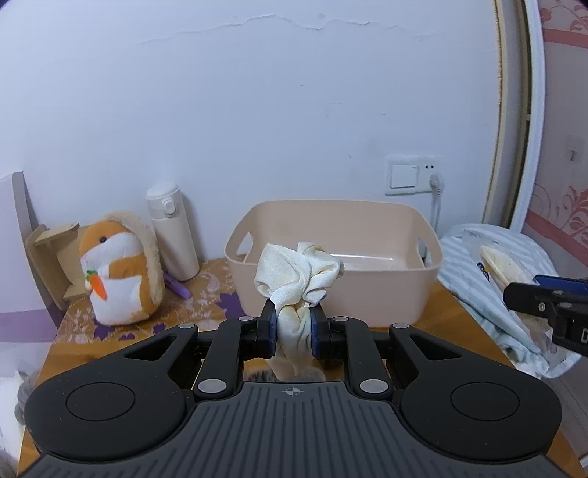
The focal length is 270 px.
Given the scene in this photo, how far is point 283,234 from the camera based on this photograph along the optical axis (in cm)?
52.1

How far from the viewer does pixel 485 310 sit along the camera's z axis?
0.393 m

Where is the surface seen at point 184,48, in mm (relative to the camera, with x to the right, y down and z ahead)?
(-183, -325, 352)

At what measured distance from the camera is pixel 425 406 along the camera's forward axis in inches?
1.95

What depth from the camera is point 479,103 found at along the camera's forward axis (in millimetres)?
520

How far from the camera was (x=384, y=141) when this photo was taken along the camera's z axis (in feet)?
1.716

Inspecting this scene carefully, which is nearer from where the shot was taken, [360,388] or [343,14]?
[360,388]

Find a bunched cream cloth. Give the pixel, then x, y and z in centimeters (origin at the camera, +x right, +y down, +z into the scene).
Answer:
(300, 274), at (0.3, 1.6, 13.1)

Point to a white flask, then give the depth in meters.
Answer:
(173, 228), 0.437 meters

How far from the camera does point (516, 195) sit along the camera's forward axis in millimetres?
638

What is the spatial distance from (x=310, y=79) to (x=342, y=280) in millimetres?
357

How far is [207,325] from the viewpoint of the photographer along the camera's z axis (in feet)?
1.307

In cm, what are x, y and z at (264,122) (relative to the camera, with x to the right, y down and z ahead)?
(-5.1, -21.0, 45.5)

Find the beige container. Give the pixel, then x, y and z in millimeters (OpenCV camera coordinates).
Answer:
(386, 279), at (109, 45, 309)

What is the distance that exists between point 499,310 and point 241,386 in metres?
0.499

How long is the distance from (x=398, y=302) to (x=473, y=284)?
219 millimetres

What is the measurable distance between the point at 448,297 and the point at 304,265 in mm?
392

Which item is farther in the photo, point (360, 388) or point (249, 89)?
point (249, 89)

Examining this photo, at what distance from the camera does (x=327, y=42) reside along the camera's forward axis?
0.401m

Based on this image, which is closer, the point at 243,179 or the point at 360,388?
the point at 360,388
